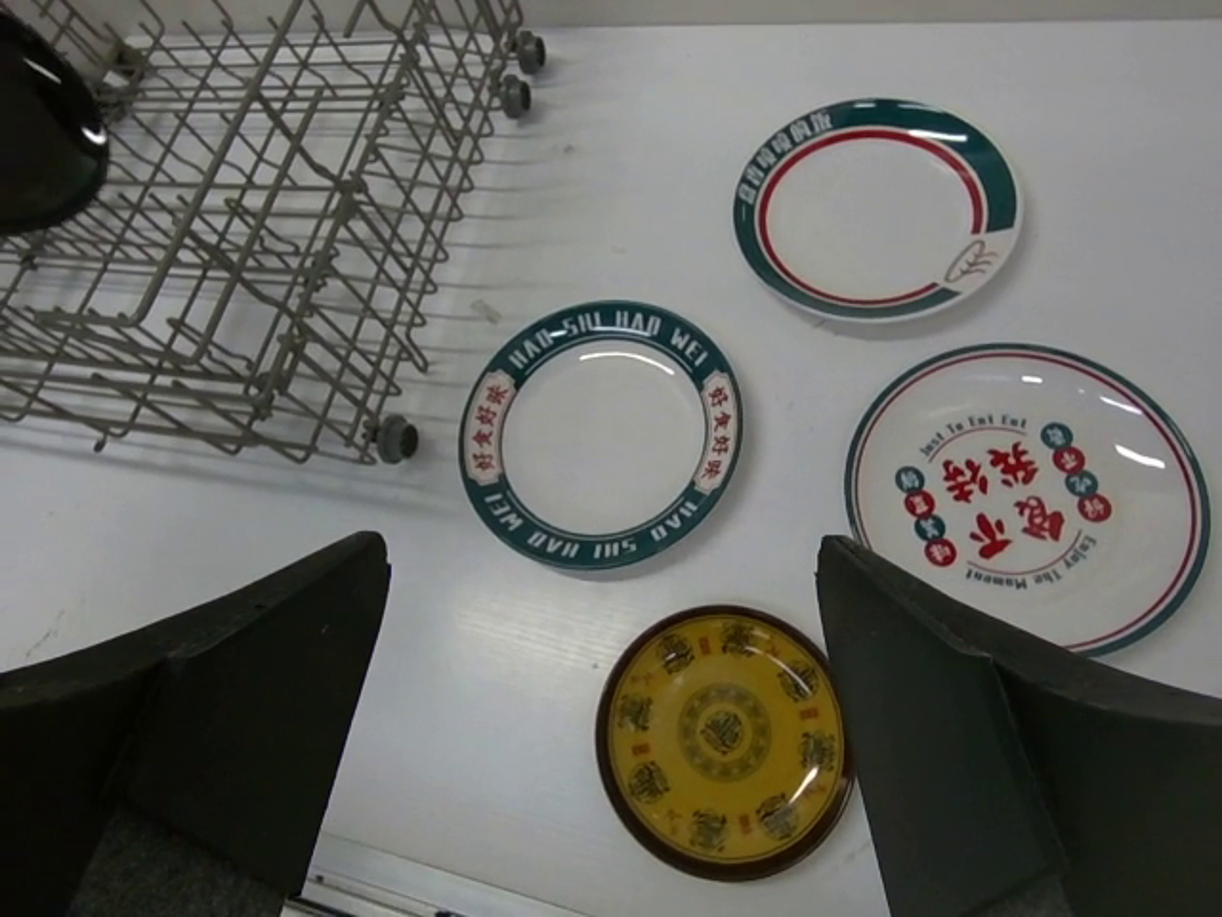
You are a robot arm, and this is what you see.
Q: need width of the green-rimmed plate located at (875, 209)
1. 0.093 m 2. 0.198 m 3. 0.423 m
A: 2. 0.198 m
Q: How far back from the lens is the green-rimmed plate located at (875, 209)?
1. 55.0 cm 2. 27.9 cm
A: 1. 55.0 cm
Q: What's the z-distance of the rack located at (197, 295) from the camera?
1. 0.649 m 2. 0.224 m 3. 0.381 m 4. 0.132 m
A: 1. 0.649 m
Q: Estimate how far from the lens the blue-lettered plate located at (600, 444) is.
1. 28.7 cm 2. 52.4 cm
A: 2. 52.4 cm
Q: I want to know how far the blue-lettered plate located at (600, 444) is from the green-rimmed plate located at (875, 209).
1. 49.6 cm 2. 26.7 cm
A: 2. 26.7 cm
